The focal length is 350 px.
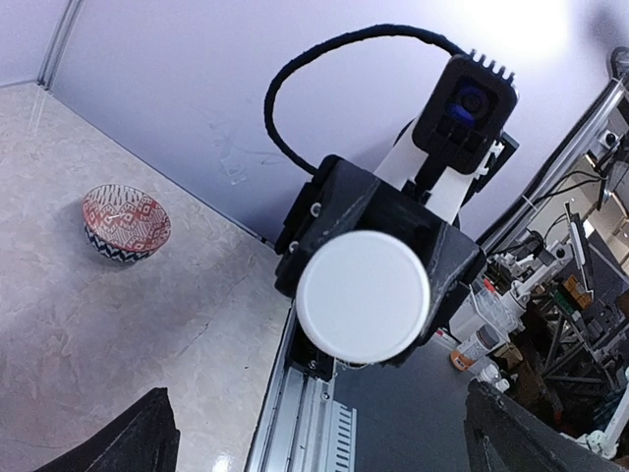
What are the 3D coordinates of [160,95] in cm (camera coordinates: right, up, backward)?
(-30.8, 27.9, -60.5)

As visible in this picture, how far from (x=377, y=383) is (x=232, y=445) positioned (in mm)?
271

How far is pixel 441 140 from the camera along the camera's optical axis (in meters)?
0.14

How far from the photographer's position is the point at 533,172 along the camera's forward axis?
0.59m

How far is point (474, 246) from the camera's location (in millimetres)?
146

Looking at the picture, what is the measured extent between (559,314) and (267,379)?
3889 millimetres

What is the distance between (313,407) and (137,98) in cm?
64.9

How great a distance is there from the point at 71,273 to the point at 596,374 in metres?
3.61

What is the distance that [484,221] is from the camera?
65.1cm

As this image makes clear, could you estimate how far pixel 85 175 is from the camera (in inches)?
17.78

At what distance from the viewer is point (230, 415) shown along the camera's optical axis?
0.33 m

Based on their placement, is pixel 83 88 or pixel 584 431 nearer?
pixel 83 88

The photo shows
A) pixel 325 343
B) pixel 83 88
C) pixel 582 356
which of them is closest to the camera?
pixel 325 343

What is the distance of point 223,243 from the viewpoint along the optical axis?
1.808ft

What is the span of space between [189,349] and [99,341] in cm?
10.3

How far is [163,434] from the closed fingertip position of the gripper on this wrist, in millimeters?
48

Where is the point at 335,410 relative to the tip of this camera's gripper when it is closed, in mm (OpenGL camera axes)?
(24, -174, -317)

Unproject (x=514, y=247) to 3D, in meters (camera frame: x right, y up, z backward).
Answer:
(0.408, -0.022, -0.635)

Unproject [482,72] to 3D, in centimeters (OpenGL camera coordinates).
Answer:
(6.9, 6.8, -12.3)

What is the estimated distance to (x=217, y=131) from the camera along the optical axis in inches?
24.75

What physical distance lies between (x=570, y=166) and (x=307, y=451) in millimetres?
672

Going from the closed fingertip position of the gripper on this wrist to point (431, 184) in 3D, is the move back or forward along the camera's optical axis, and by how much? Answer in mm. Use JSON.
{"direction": "forward", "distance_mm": 74}

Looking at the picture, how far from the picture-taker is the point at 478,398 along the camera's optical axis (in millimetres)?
86

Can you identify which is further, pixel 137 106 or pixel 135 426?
pixel 137 106

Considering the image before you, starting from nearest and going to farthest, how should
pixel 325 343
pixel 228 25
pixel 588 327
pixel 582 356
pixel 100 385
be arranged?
pixel 325 343 → pixel 100 385 → pixel 228 25 → pixel 582 356 → pixel 588 327

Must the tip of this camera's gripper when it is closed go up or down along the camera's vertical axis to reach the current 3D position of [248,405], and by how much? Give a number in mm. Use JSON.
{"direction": "down", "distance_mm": 136}

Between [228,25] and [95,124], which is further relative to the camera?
[95,124]
